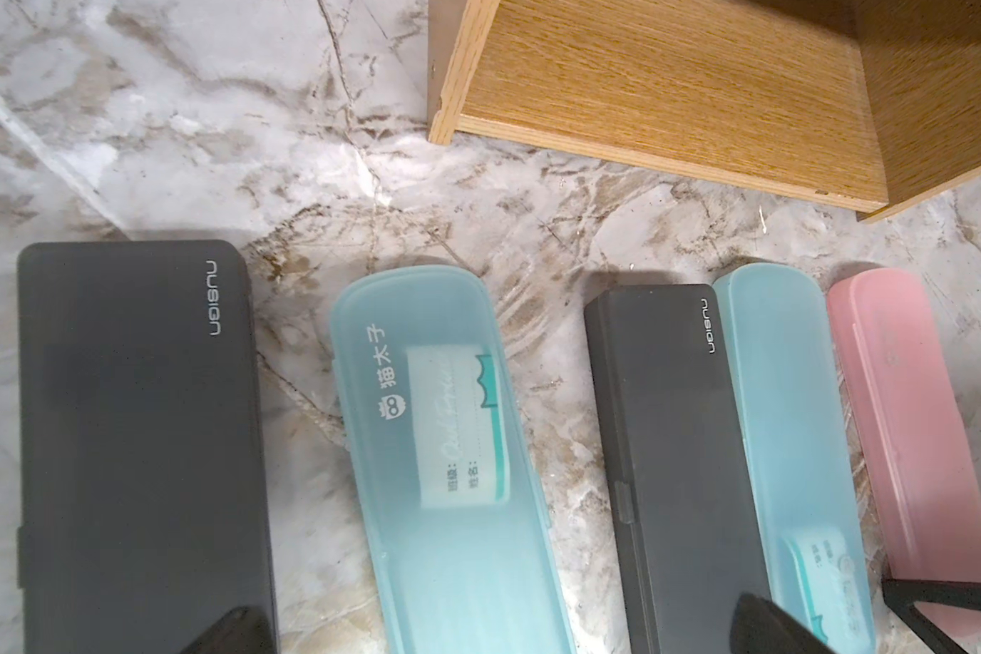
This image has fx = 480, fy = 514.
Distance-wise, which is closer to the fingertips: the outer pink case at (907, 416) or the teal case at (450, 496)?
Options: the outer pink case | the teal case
the teal case
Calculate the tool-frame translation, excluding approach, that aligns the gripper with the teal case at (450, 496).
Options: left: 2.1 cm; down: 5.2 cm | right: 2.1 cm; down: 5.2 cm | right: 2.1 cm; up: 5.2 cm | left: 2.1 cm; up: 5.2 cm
left: 2.1 cm; down: 5.2 cm
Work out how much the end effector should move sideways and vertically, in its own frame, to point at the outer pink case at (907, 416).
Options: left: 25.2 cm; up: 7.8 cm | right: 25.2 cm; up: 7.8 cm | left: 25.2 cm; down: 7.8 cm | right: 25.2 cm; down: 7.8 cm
right: 25.2 cm; down: 7.8 cm
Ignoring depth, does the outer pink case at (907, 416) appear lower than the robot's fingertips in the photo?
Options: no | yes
no
